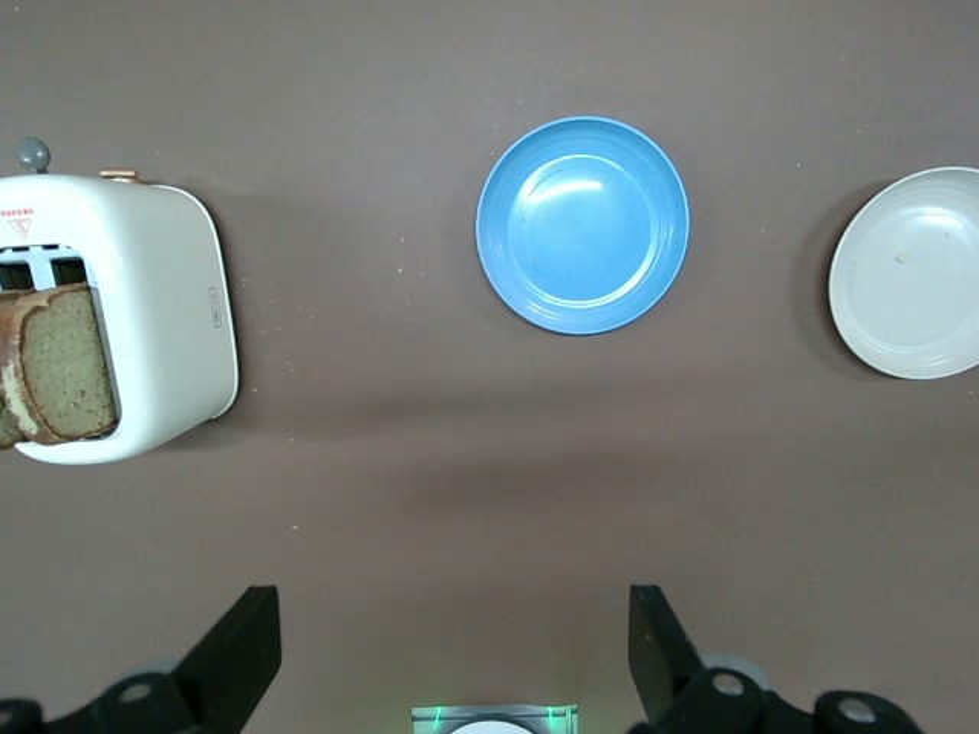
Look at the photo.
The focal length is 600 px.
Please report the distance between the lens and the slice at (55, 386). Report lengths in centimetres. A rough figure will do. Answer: around 41 cm
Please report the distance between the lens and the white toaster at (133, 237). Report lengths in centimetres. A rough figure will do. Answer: around 45 cm
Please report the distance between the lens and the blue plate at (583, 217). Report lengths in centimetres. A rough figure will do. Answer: around 57 cm
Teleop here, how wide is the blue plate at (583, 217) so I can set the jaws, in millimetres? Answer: around 199 mm
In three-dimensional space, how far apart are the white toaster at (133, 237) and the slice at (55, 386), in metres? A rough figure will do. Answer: around 0.12 m
